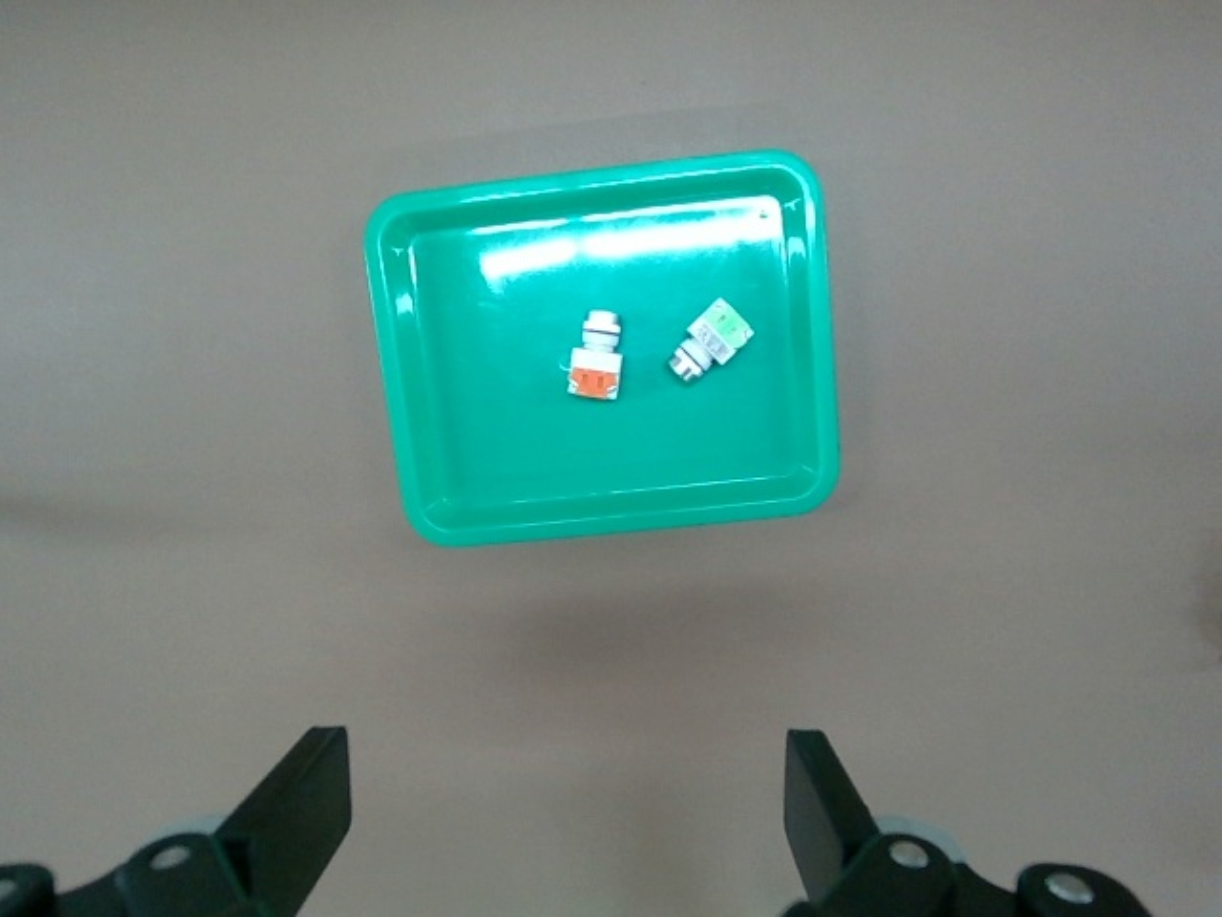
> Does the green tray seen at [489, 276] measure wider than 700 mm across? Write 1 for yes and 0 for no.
0
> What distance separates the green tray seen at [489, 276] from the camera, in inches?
~22.2 in
